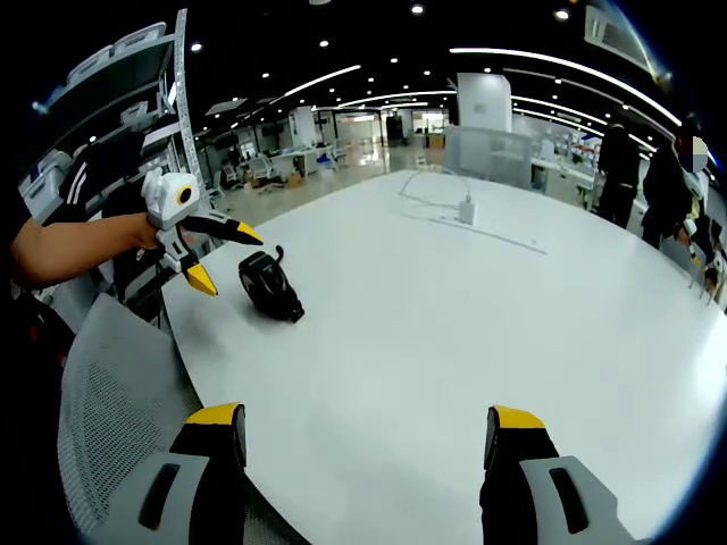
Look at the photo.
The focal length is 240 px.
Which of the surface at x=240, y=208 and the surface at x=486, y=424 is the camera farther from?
Looks like the surface at x=240, y=208.

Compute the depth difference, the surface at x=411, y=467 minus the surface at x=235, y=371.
Something like -9.5 cm.

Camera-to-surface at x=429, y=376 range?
Its depth is about 23.4 cm.

